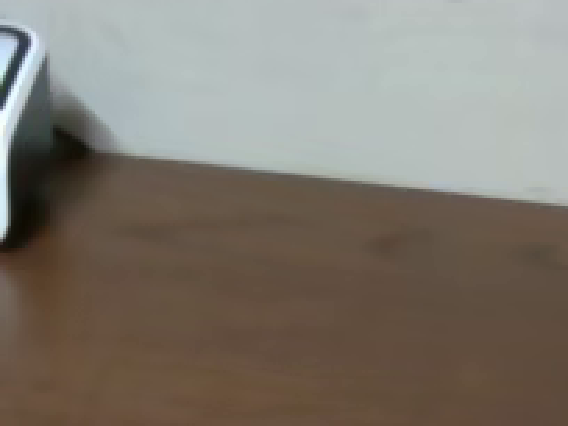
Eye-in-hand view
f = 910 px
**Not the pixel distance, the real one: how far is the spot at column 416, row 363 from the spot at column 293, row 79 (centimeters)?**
About 23.1 cm, straight-line.

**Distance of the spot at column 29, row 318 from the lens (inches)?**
Close to 17.7 in.

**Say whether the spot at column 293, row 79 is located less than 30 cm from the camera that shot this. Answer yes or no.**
no

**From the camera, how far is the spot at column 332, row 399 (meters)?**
I'd say 0.395 m.

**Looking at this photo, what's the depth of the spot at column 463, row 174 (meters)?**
It's 0.593 m away.

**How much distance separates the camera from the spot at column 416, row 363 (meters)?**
The depth is 0.421 m.

